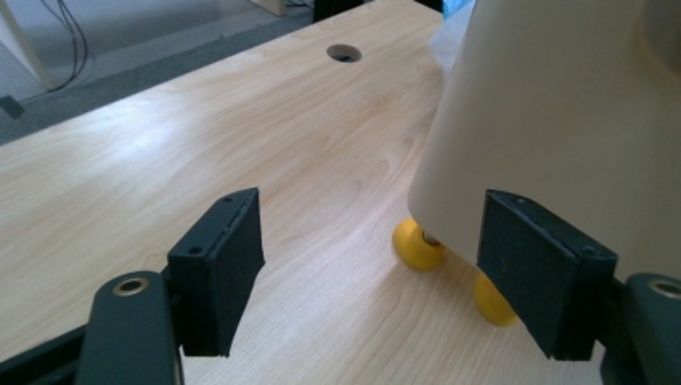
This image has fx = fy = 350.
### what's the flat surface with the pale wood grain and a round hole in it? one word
Table

### Answer this for the image: the cream bin at (562, 121) closer to the camera than the point at (434, 270)? (yes/no)
yes

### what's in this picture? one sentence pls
Two black gripper fingers are over a light wood-grain tabletop, with a large cream object with rounded yellow parts at its base on the right.

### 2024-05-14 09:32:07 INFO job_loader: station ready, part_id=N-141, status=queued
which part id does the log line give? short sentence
The part id is N-141.

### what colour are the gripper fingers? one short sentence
The gripper fingers are black.

